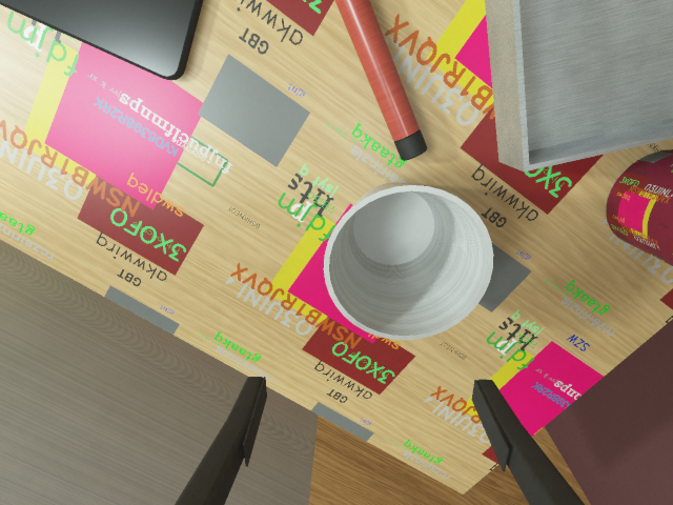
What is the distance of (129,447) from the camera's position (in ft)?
1.823

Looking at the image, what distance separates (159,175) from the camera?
10.62 inches

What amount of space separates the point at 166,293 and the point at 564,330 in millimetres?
316

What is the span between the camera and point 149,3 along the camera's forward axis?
0.737ft

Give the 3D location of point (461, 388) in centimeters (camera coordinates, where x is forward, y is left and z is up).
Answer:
(32.8, -10.6, -11.6)

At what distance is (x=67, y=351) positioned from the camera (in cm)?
61.6

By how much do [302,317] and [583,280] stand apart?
21.5 cm

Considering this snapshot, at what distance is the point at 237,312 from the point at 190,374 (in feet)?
1.620

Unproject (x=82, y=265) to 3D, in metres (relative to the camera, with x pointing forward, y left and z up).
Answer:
(0.298, 0.197, -0.010)

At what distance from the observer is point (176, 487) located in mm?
549

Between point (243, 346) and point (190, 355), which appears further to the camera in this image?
point (190, 355)

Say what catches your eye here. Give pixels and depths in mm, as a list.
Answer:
- marker [383,76]: 225 mm
- cup [408,261]: 283 mm

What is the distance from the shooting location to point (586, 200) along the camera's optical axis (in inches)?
10.46

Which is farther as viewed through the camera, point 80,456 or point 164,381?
point 164,381

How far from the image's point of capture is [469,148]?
0.256 metres

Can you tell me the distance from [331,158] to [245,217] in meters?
0.076

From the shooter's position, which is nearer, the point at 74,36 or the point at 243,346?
the point at 74,36

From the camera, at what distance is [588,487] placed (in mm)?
556
